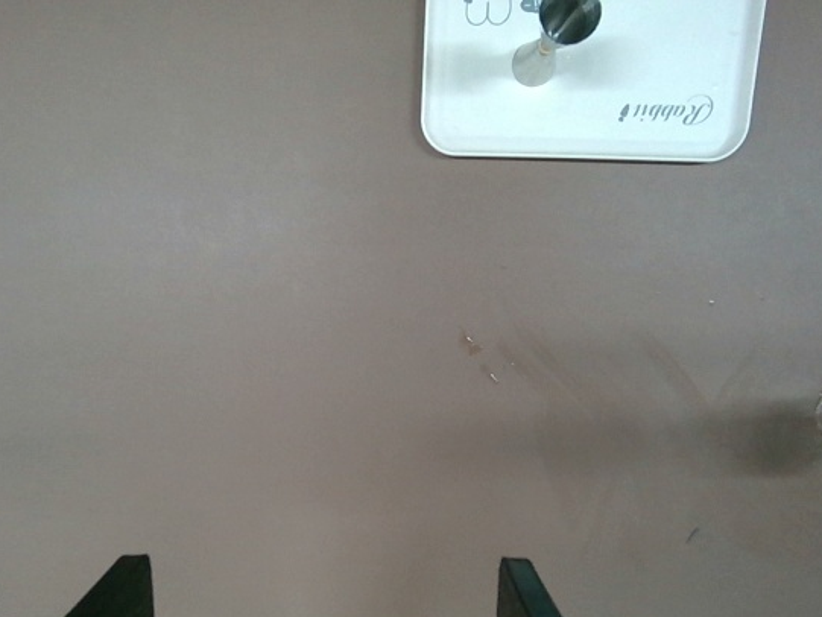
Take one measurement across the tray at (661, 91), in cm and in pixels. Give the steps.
Actual size ≈ 31.4 cm
Edges: (421, 82), (755, 82)
Apparent size = 755 - 421 = 334 px
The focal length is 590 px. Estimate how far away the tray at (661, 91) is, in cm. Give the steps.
Distance = focal length · actual size / apparent size = 590 · 31.4 / 334 = 55.5 cm
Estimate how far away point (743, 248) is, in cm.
57.6
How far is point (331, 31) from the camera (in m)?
0.56
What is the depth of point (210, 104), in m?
0.57
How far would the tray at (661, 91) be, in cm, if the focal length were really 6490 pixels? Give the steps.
Distance = focal length · actual size / apparent size = 6490 · 31.4 / 334 = 610.1 cm
